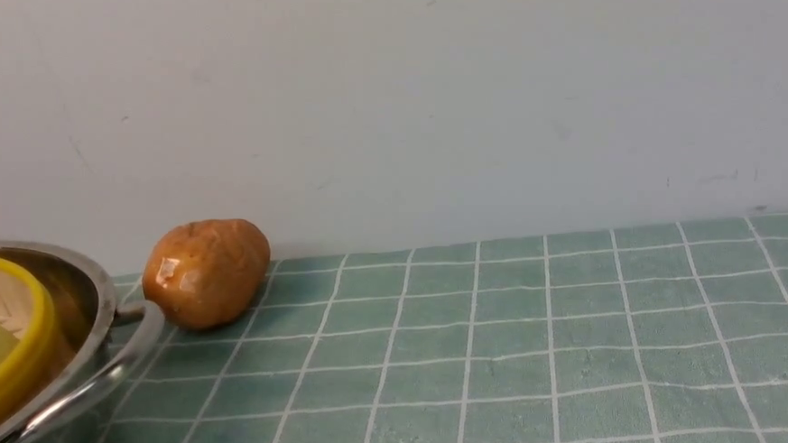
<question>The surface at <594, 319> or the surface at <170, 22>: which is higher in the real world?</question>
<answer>The surface at <170, 22></answer>
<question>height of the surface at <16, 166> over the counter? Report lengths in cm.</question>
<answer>9.0 centimeters</answer>
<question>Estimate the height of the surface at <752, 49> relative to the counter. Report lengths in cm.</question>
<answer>12.0 centimeters</answer>
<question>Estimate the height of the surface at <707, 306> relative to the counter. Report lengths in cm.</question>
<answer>0.0 centimeters</answer>
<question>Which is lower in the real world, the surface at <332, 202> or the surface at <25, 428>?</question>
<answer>The surface at <332, 202></answer>
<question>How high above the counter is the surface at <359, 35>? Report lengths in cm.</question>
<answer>15.4 centimeters</answer>
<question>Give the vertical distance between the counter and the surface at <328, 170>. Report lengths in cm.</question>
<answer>6.5 centimeters</answer>
